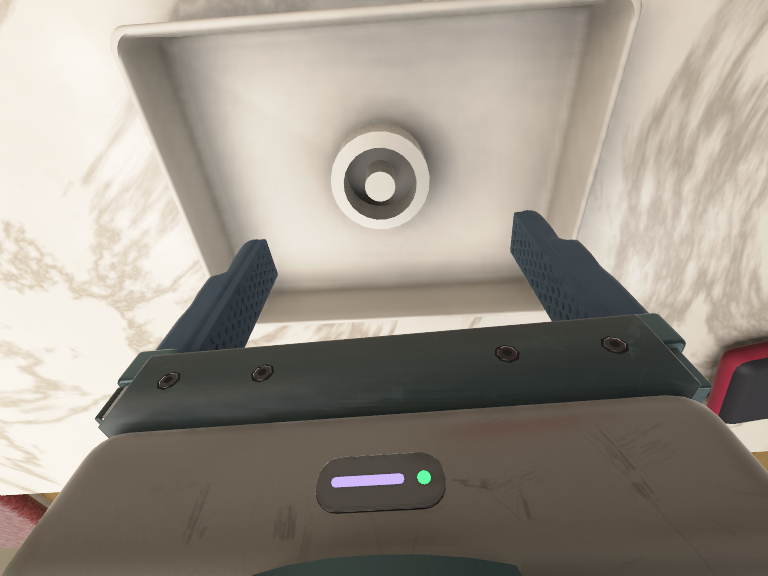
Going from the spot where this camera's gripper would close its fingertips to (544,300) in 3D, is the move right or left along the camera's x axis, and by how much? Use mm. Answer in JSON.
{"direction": "right", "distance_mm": 55}

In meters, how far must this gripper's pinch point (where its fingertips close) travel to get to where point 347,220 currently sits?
0.101

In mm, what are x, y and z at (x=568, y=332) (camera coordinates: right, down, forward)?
(38, 9, 73)

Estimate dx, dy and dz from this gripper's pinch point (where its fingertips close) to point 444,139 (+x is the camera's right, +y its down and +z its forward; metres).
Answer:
(0.036, -0.074, 0.061)

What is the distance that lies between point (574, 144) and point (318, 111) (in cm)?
15.5

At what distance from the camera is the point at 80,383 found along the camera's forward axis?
363 millimetres

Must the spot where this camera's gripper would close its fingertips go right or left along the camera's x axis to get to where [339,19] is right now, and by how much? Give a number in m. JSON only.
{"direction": "left", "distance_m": 0.022}

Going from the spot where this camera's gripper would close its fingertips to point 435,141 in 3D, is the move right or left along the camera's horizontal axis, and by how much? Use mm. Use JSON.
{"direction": "right", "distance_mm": 30}

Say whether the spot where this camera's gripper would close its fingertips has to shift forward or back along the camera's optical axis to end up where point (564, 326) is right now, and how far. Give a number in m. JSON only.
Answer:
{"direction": "back", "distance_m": 0.088}

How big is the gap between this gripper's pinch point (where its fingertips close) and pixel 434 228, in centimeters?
10.5

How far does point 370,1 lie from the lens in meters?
0.187

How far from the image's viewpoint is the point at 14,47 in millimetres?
199

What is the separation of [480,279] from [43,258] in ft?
1.139

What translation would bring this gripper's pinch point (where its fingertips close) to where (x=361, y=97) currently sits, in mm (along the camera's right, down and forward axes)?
(-16, -94, 47)

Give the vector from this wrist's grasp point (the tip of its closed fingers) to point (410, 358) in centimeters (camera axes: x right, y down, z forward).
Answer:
(0.3, 3.4, -9.0)

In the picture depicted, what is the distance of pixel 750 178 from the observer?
0.240 metres

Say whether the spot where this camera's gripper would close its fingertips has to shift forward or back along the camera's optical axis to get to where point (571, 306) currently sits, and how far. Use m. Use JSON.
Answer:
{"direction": "back", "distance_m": 0.056}

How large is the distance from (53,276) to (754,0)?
0.498m

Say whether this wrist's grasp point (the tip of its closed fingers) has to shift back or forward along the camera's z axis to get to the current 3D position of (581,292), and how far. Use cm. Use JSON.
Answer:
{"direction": "back", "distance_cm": 5.9}

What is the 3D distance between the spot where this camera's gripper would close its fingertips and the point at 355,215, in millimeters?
69
